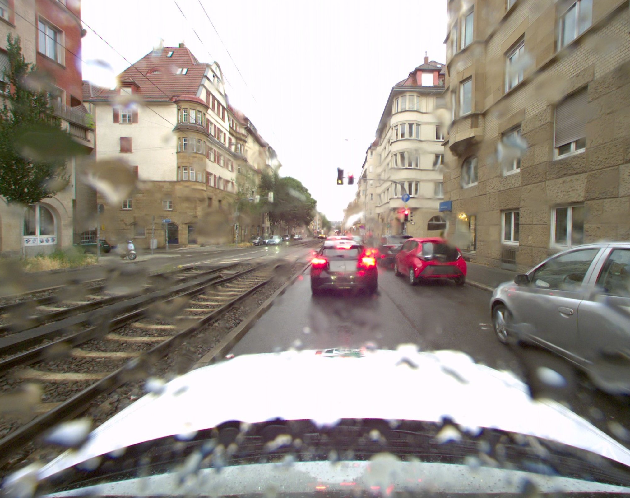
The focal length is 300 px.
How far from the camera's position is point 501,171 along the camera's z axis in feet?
39.1

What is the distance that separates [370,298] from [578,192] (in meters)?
6.61

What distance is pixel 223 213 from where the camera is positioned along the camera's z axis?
4337 centimetres

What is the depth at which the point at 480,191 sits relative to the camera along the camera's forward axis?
45.0 ft

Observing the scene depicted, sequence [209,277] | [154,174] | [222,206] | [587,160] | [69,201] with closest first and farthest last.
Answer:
[587,160]
[209,277]
[69,201]
[154,174]
[222,206]

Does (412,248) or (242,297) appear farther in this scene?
(412,248)

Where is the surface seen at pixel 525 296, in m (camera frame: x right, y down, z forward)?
(2.60, 0.58, 3.57)

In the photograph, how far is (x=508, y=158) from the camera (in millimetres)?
11854

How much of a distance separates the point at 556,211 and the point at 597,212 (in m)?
1.78

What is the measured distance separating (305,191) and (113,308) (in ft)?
240

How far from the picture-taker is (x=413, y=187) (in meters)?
32.9

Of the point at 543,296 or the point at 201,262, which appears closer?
the point at 543,296

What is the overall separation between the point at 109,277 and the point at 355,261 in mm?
8454

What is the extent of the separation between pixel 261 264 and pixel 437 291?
949 centimetres

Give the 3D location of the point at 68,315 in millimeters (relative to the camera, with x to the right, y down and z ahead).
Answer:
(-4779, 1272, 6330)

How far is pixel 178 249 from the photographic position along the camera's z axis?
34.3 meters

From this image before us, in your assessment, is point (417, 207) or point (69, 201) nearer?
point (69, 201)

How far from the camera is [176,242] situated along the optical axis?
36.3 metres

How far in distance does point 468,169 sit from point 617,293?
15263mm

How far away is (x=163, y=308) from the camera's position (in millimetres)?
7078

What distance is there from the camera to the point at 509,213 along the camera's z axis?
1206cm

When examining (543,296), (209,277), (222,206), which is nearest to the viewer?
(543,296)

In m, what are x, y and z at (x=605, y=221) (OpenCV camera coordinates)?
(7.36, -0.68, 7.10)
